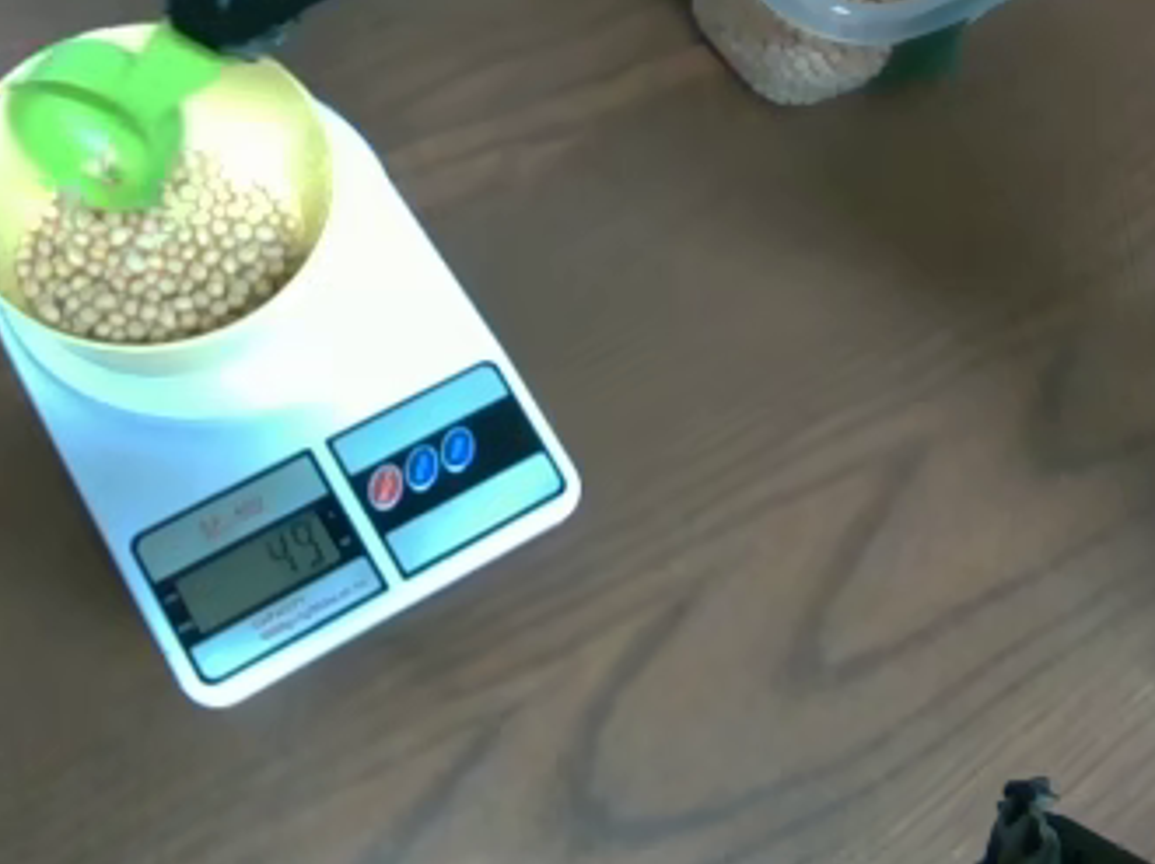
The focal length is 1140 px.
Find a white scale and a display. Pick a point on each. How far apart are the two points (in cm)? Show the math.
White scale: pixel (316, 484), depth ≈ 38.1 cm
Display: pixel (285, 554), depth ≈ 37.3 cm
Difference in the image plane ≈ 2.5 cm
Depth difference = 38.1 − 37.3 = 0.8 cm
Straight-line distance = √(difference in the image plane² + depth difference²) = √(2.5² + 0.8²) = 2.6 cm
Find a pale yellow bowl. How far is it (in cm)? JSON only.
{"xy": [253, 124], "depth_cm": 38.5}
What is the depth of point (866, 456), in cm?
42.8
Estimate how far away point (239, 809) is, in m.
0.359
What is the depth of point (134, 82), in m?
0.273
